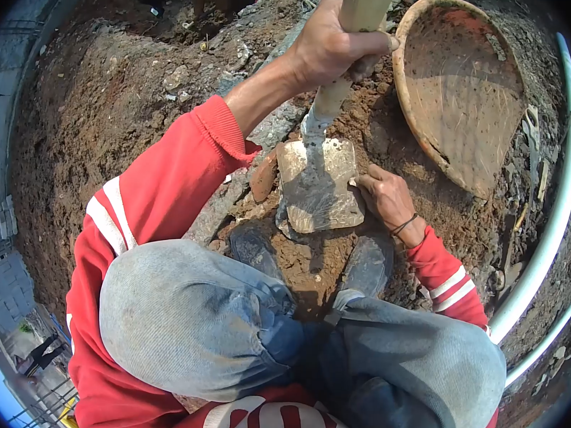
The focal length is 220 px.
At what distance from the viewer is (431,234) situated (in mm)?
318

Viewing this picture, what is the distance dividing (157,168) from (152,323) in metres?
0.117

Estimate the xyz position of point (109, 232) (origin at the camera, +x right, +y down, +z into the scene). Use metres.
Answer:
(-0.138, 0.014, 0.132)

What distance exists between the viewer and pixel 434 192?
438 millimetres

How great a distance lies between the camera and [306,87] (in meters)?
0.181

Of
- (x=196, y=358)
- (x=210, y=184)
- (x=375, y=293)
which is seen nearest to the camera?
(x=196, y=358)

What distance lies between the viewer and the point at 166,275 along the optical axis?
111 millimetres

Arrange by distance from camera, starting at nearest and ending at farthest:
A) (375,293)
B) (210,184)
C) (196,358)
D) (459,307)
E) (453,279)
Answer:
1. (196,358)
2. (210,184)
3. (459,307)
4. (453,279)
5. (375,293)

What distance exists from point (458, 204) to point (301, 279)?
457mm

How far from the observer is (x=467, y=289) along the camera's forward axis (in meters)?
0.272

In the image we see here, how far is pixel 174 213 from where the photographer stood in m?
0.169

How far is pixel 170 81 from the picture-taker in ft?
1.519

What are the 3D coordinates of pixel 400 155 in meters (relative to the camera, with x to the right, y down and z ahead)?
(0.264, -0.133, 0.443)

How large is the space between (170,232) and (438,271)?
1.266 ft

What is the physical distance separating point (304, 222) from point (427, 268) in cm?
24.4

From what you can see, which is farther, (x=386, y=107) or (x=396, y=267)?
(x=396, y=267)

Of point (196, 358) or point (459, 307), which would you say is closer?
point (196, 358)

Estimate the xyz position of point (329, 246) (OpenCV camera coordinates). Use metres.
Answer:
(0.102, 0.075, 0.499)

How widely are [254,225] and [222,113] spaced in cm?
33.7

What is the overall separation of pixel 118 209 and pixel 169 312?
9.9 cm

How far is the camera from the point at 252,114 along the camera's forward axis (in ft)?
0.580

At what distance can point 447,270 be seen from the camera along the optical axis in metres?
0.292

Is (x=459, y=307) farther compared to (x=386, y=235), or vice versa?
(x=386, y=235)
